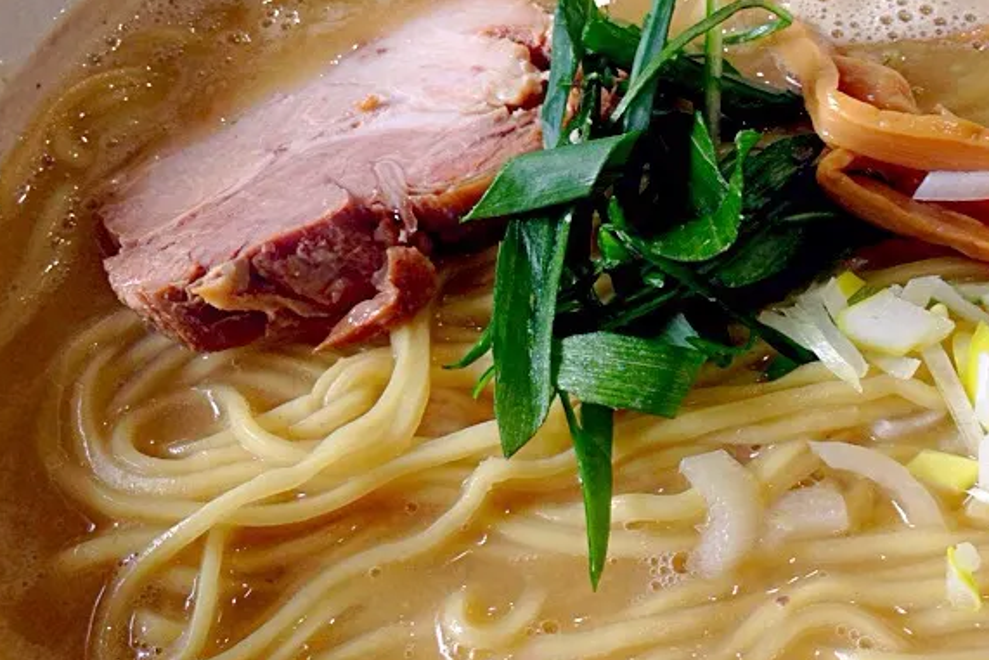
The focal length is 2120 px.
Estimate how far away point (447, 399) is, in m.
0.267
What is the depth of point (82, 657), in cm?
24.6
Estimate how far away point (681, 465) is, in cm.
25.5
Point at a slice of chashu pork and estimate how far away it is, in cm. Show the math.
Pixel: (333, 186)
Edges: (132, 307), (544, 51)
Apparent size = sqrt((544 - 132)^2 + (307 - 51)^2) = 485 px
Physical size: about 6.3 cm
Distance = focal length * physical size / apparent size = 2120 * 6.3 / 485 = 27.5 cm
